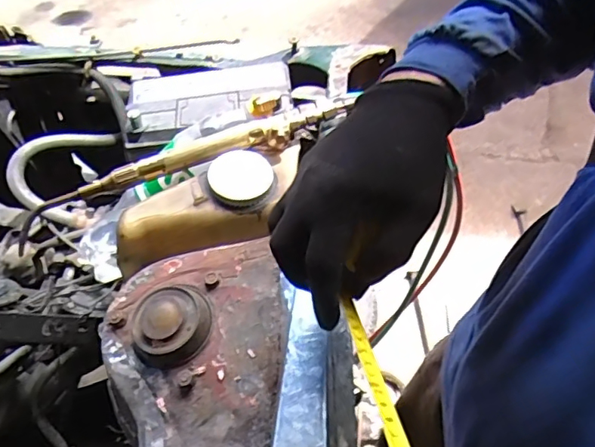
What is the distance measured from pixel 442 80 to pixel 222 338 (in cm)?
29.5

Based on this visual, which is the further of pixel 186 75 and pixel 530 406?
pixel 186 75

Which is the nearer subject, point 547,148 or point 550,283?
point 550,283

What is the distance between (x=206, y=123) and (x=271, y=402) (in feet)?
1.178

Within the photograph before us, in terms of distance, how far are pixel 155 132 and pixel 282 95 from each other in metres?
0.182

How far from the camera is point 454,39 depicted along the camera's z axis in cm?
36.8

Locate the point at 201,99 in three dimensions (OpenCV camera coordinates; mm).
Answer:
(-137, -177, 733)

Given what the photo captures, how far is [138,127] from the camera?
704 mm

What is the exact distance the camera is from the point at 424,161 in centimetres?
33.9

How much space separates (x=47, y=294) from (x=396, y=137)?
0.579 metres

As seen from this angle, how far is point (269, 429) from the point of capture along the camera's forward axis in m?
0.441

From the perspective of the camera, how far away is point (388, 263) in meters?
0.348

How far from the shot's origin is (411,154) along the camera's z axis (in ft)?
1.101

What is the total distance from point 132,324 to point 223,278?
96 mm

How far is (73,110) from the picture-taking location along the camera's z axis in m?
0.922

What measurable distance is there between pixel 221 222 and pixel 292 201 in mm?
219

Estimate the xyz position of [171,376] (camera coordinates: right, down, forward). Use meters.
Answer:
(-0.115, 0.139, 0.467)

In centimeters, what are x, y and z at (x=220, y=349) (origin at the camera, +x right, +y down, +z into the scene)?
(-7.1, 11.6, 47.4)

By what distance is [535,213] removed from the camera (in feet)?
6.336

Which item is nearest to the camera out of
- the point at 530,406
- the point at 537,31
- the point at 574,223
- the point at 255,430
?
the point at 574,223

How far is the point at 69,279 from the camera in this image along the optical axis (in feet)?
2.499

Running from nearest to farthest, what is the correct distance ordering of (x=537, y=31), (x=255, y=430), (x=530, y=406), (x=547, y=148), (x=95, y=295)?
(x=530, y=406)
(x=537, y=31)
(x=255, y=430)
(x=95, y=295)
(x=547, y=148)

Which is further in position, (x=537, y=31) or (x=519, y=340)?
(x=537, y=31)
